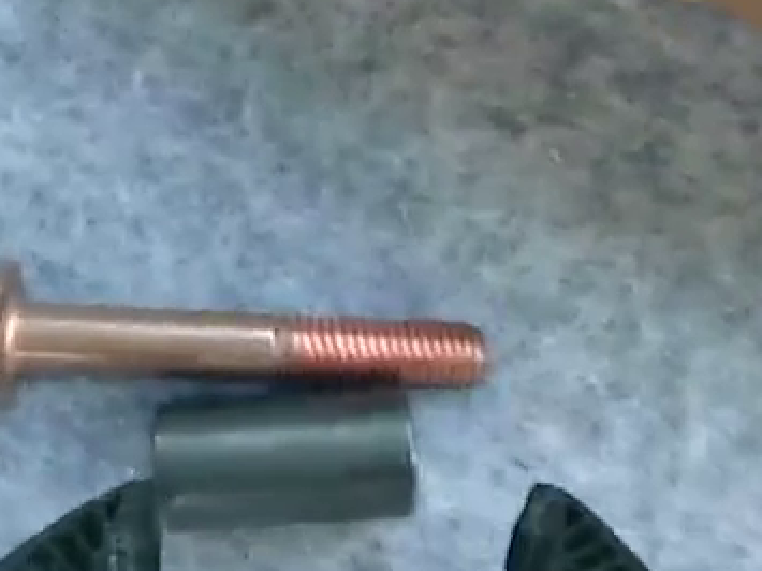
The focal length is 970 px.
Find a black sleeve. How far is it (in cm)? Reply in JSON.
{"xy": [286, 464], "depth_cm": 13.4}
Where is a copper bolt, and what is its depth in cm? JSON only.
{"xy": [209, 344], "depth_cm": 13.6}
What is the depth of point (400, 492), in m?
0.135
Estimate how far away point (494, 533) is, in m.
0.147
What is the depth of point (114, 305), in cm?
14.9
